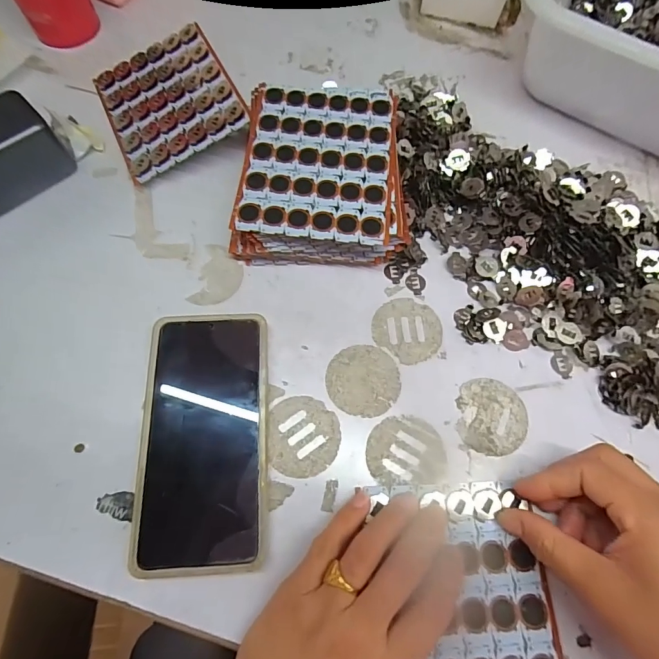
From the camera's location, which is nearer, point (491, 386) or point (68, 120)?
point (491, 386)

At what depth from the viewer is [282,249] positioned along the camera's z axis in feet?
1.009

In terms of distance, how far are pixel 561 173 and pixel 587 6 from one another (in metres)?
0.245

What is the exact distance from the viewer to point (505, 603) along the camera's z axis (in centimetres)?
24.5

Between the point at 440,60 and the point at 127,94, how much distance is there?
12.54 inches

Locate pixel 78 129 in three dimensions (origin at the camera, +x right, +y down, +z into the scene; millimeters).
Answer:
(-222, -177, 352)

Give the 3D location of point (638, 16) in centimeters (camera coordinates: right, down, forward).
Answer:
(33.6, -34.0, 43.3)

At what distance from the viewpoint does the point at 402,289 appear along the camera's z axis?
0.324 meters

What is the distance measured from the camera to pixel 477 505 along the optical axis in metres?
0.261

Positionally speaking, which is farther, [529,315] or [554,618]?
[529,315]

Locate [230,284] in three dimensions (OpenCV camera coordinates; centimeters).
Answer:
(-7.9, -3.6, 32.1)

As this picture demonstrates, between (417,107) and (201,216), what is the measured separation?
0.230 m

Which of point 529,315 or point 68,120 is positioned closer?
point 529,315

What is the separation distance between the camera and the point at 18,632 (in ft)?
1.796

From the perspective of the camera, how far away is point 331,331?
308mm

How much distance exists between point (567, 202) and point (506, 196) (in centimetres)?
4.8

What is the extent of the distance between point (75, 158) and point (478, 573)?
452 mm

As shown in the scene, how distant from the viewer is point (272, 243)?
304mm

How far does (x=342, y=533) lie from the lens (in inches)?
9.45

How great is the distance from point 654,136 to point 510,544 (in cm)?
38.7

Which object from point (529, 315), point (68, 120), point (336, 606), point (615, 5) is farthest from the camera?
point (615, 5)

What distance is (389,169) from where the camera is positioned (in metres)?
0.317

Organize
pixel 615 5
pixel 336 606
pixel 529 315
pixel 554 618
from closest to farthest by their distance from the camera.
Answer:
1. pixel 336 606
2. pixel 554 618
3. pixel 529 315
4. pixel 615 5
